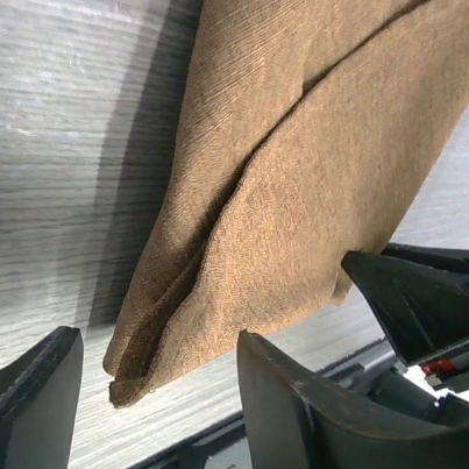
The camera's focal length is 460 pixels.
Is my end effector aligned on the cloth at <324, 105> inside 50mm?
nope
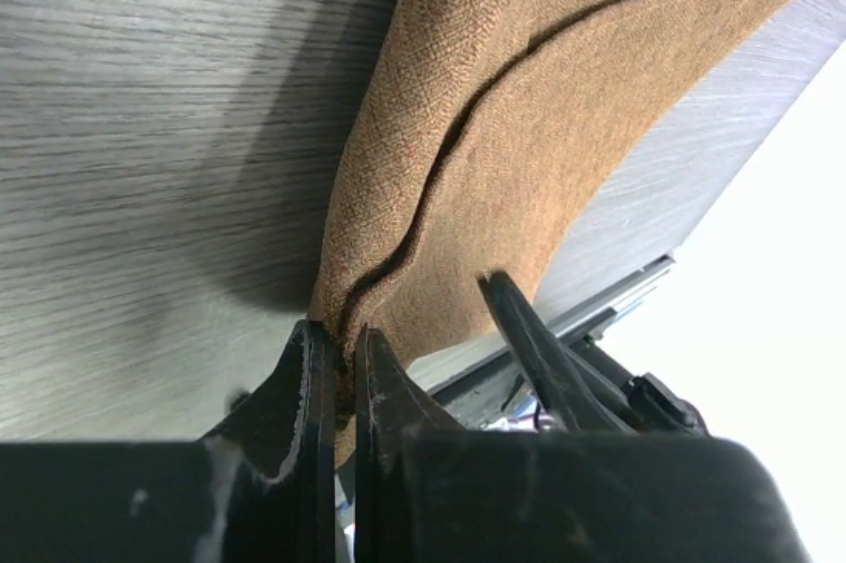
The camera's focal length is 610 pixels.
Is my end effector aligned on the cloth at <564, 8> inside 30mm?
nope
